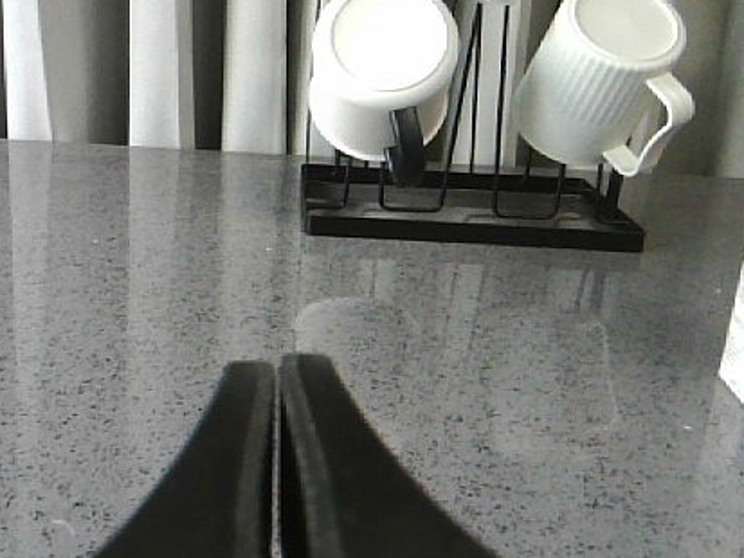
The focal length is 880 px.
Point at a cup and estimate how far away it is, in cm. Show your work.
Position in the image: (609, 47)
Endpoints: (542, 43), (689, 120)
Size in the image = √((689 - 542)² + (120 - 43)²) = 166 px
Real size ≈ 9.8 cm
Distance from the camera = focal length × real size / size in the image = 880 × 9.8 / 166 = 52.0 cm
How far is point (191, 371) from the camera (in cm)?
39.8
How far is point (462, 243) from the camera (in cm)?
57.4
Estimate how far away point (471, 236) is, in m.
0.58
